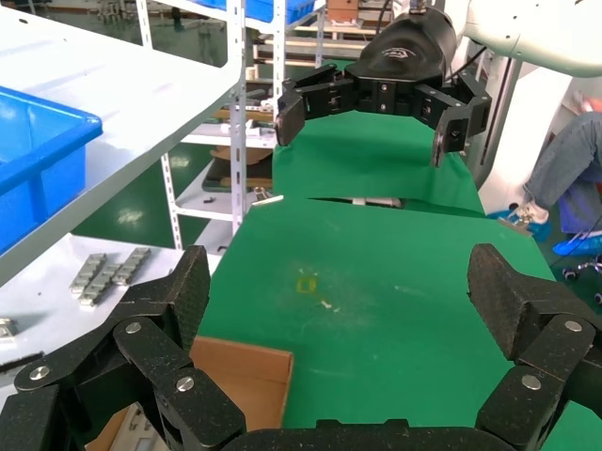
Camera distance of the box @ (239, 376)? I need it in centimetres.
It's roughly 53.5 centimetres from the lens.
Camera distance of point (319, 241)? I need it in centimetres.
It's roughly 81.4 centimetres from the lens.
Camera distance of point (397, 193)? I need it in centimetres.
It's roughly 140.2 centimetres from the lens.
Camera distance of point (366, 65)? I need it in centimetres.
It's roughly 32.0 centimetres from the lens.
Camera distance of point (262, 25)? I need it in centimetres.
It's roughly 130.3 centimetres from the lens.
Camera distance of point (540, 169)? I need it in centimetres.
It's roughly 202.7 centimetres from the lens.
